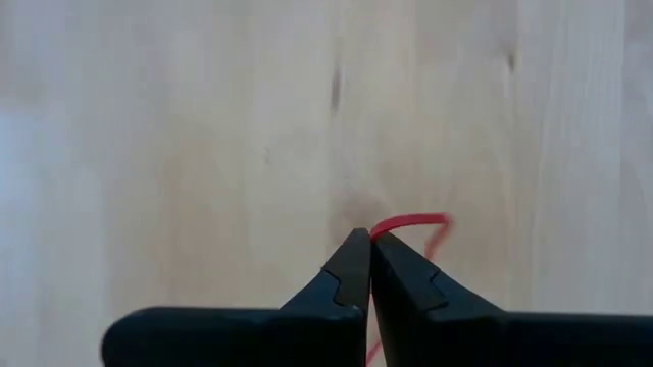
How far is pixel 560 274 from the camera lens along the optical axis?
6.57 inches

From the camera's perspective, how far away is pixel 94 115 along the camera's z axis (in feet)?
0.650

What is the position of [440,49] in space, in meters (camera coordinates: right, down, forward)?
(0.057, -0.071, 0.170)

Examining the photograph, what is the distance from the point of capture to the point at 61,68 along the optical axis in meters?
0.200

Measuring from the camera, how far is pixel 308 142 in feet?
0.594

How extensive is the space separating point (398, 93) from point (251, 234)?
0.367 feet

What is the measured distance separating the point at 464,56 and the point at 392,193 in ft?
0.260

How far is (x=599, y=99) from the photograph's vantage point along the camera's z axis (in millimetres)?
161

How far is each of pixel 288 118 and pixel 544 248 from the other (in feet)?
0.492

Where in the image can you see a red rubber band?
[414,219]

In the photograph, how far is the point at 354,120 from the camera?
177 millimetres

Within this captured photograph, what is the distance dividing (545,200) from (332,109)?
0.119 metres

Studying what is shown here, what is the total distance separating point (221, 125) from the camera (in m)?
0.187

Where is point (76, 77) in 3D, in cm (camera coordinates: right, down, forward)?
(-15.4, -6.6, 19.9)

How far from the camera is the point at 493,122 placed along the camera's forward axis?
0.168m

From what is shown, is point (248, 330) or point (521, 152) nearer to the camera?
point (248, 330)

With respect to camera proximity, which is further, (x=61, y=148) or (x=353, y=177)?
(x=61, y=148)

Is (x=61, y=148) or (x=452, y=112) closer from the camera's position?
(x=452, y=112)
